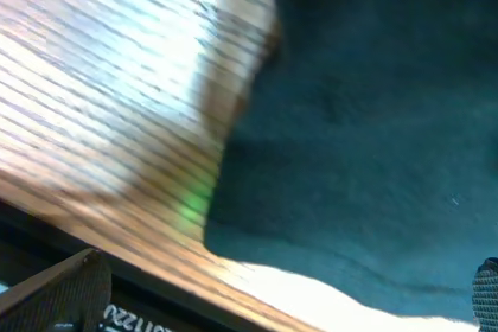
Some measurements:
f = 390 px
The lateral offset of the dark fabric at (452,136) from the gripper fingertips is 4.4 centimetres right.
In the wrist camera image, pointing straight at the dark fabric requires the gripper to move up.
